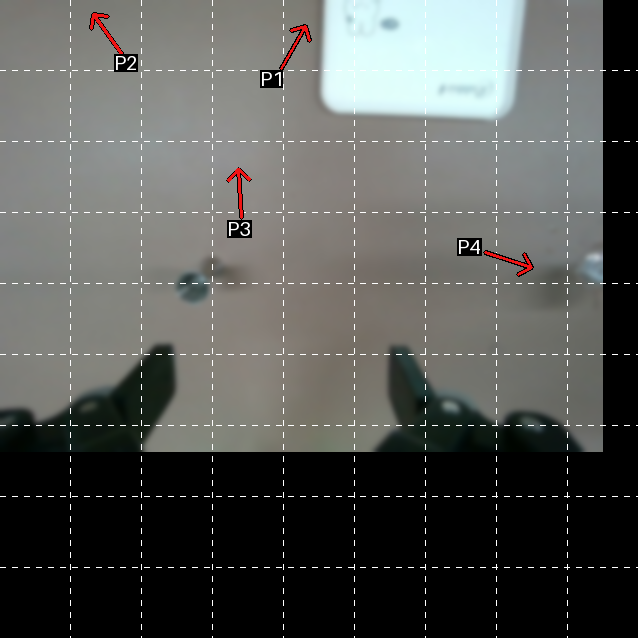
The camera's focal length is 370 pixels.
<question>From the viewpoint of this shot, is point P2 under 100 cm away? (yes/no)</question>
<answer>yes</answer>
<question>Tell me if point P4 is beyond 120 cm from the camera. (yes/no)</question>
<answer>no</answer>
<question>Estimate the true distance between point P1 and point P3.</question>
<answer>around 24.8 cm</answer>
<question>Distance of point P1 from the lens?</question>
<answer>around 57.0 cm</answer>
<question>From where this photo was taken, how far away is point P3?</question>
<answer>around 60.3 cm</answer>
